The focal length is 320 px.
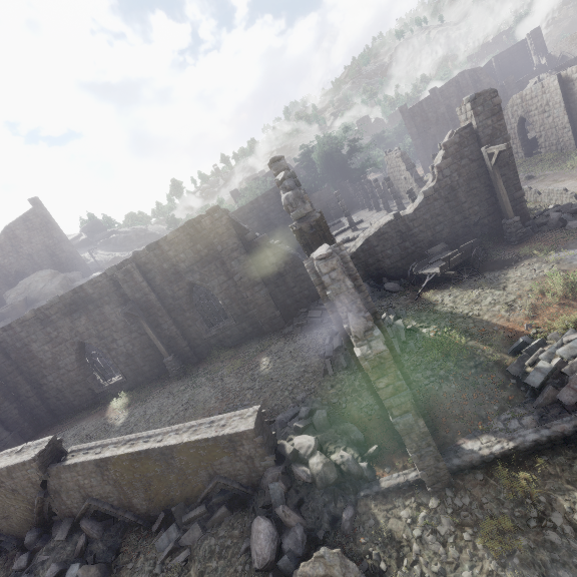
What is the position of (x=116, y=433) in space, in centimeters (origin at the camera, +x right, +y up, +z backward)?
(-768, -649, -1470)

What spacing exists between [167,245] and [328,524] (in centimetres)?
1431

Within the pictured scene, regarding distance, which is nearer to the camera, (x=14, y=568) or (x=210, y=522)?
(x=210, y=522)

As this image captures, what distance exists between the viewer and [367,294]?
7284 millimetres

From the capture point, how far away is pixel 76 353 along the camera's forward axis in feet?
62.0

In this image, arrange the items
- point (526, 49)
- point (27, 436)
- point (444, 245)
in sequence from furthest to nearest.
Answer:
point (526, 49) > point (27, 436) > point (444, 245)

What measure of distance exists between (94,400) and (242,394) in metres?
12.1

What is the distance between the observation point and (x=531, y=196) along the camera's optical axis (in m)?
19.4

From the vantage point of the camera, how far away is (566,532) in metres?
5.84

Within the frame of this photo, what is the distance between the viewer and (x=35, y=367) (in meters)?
19.3

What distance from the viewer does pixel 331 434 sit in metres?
9.24

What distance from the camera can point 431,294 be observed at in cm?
1391

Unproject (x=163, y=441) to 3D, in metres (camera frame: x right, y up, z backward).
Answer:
(-3.51, -4.31, -9.23)

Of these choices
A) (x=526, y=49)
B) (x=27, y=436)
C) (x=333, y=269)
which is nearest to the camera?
(x=333, y=269)

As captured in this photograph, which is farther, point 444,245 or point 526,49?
point 526,49

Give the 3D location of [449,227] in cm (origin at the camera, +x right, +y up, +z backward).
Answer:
(857, 323, -1676)

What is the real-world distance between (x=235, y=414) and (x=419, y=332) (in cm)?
703

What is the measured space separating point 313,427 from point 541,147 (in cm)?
3307

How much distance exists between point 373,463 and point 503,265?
10.3 meters

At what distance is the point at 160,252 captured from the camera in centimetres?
1723

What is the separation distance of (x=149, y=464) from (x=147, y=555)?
7.93ft

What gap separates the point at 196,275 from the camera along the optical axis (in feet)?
57.7

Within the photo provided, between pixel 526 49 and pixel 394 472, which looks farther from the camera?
pixel 526 49
